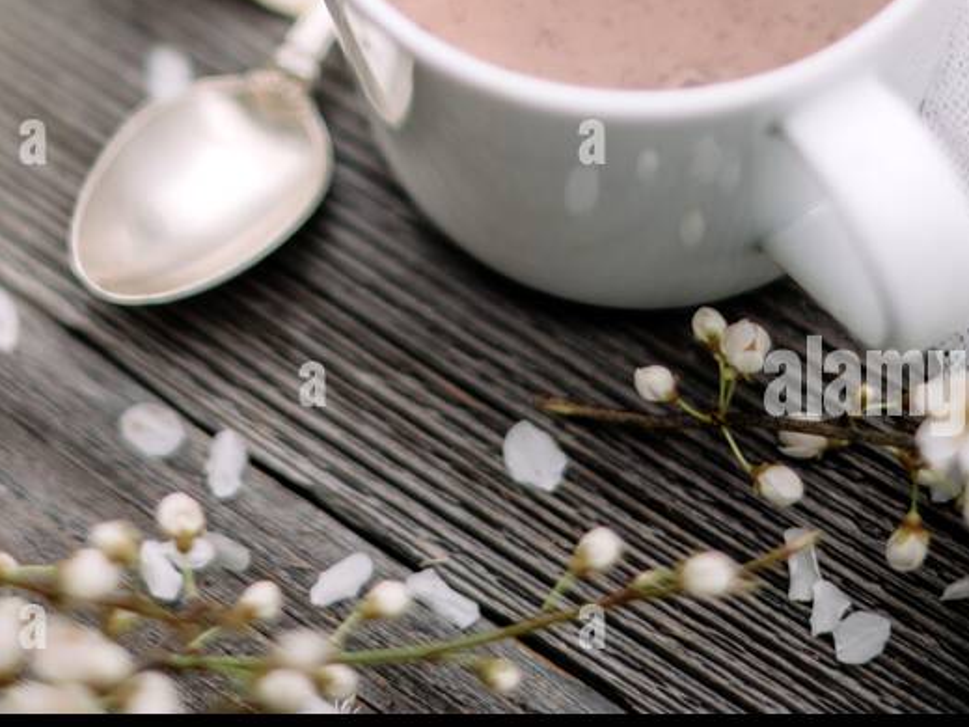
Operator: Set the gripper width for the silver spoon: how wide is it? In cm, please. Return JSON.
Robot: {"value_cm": 2.6}
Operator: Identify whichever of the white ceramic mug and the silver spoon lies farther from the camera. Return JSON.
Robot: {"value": "silver spoon"}
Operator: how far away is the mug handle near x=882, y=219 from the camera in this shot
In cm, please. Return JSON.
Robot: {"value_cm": 29.3}
